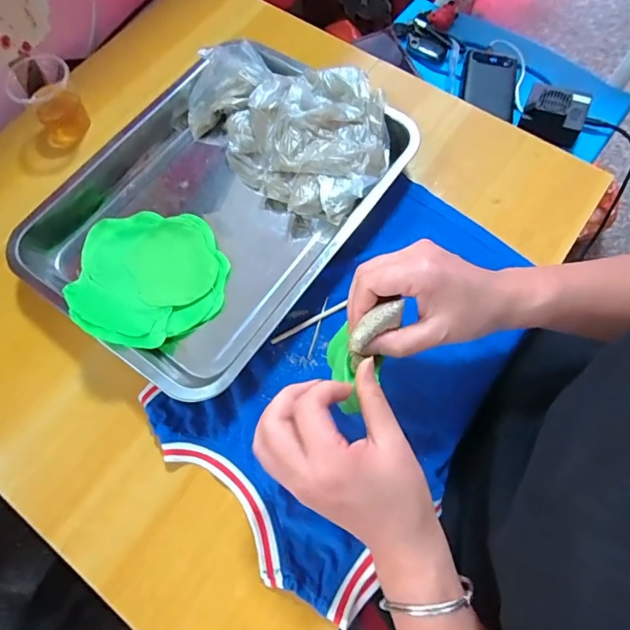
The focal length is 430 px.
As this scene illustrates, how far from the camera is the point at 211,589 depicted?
0.352 meters

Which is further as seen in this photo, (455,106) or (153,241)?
(455,106)

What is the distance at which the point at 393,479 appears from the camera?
0.254 meters

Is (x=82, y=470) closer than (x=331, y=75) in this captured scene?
Yes

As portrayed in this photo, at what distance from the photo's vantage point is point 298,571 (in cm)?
33.7

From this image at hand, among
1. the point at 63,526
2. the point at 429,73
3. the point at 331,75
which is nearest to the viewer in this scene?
the point at 63,526

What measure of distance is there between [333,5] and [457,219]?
90.7 centimetres

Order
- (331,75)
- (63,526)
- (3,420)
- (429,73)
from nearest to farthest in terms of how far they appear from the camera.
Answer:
(63,526) < (3,420) < (331,75) < (429,73)

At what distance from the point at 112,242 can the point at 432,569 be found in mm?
392

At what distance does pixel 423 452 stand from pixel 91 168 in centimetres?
43.3

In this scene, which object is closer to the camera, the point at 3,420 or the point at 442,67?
the point at 3,420

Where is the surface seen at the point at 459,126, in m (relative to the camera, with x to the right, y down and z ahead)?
(0.172, -0.225, 0.509)

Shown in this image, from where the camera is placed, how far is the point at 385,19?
1.055 meters

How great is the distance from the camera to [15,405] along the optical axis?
1.323 feet

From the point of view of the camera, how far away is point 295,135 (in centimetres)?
43.4

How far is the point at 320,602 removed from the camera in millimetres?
331

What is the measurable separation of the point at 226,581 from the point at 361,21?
1256 mm

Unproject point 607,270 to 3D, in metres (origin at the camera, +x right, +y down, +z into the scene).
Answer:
(0.227, -0.035, 0.333)

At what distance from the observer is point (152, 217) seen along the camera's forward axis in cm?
44.3

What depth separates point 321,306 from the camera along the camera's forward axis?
41.1cm

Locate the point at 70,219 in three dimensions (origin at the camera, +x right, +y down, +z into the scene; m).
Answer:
(-0.260, -0.102, 0.460)

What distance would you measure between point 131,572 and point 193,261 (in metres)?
0.270

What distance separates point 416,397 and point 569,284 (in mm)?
149
